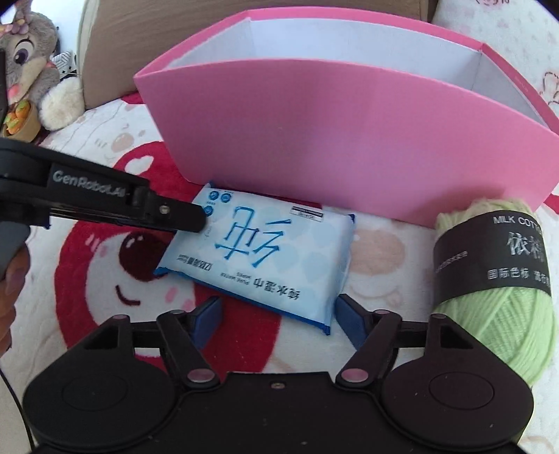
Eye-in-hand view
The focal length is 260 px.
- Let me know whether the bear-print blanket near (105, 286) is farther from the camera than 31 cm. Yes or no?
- No
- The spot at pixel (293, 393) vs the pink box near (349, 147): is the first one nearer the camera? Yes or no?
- Yes
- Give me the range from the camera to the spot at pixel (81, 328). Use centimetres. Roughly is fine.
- 15 cm
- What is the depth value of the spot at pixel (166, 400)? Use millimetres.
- 46 mm
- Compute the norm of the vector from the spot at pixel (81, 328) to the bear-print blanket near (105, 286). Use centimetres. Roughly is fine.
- 4 cm
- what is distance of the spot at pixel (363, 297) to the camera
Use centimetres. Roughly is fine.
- 15 cm
